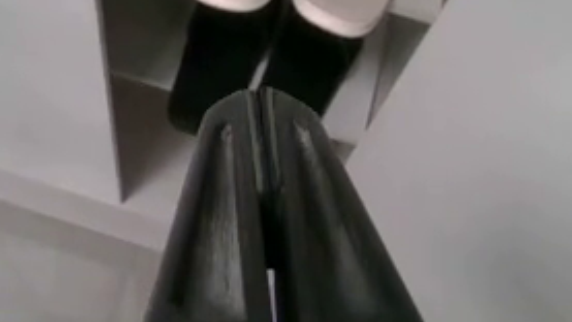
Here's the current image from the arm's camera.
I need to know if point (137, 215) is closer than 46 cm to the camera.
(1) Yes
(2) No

2

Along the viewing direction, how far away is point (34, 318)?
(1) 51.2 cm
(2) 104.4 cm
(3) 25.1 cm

2

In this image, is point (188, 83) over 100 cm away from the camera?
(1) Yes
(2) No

2

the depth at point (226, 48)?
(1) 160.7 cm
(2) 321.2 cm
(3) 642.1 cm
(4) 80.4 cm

4

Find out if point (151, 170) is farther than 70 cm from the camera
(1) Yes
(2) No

1

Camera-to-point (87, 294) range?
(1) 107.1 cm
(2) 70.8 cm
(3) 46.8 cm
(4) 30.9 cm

1

